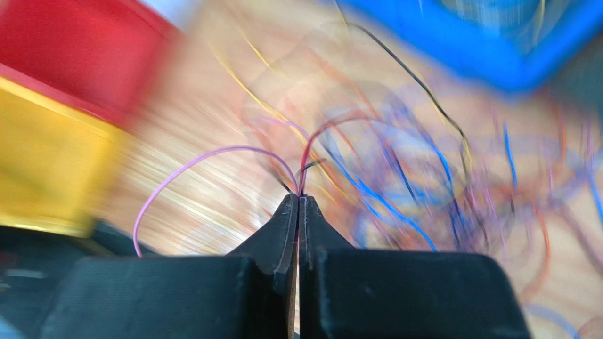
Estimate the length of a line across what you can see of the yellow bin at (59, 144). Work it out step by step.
True span ≈ 12.3 cm
Opposite edges: (44, 230), (63, 104)
Span in the image = √((63 - 44)² + (230 - 104)²) = 127 px
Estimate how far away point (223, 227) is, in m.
0.30
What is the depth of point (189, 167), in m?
0.32
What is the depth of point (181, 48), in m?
0.34
